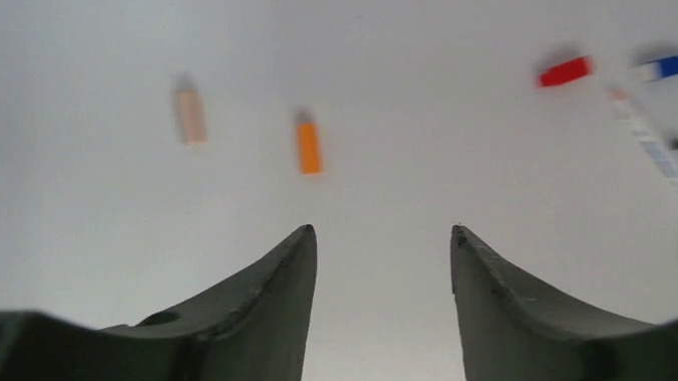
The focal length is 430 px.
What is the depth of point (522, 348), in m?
0.068
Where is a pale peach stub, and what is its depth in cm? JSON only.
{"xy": [189, 112], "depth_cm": 25.8}
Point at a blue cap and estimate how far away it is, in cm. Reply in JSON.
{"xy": [668, 67], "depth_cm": 28.5}
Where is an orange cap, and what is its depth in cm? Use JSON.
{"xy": [307, 144], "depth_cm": 26.5}
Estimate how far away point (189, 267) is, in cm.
26.6
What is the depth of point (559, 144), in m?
0.289
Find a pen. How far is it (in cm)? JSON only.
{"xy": [663, 154], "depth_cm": 29.3}
